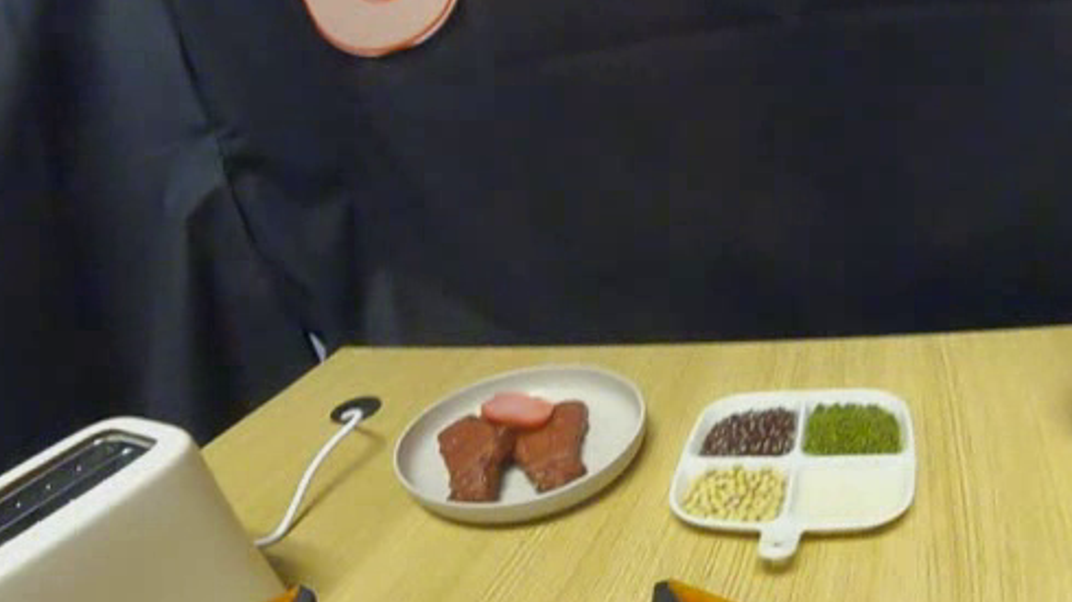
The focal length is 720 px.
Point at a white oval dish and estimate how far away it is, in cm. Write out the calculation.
Pixel: (600, 390)
Endpoints: (403, 485), (643, 405)
Size in the image = √((643 - 403)² + (485 - 405)²) = 253 px
Physical size ≈ 20.8 cm
Distance = focal length · physical size / size in the image = 720 · 20.8 / 253 = 59.2 cm
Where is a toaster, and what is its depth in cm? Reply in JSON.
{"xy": [84, 559], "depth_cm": 29.9}
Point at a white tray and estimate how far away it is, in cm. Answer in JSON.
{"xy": [843, 489], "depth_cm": 39.4}
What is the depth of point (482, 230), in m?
0.956
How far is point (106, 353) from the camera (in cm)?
101.1
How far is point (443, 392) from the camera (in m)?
0.731
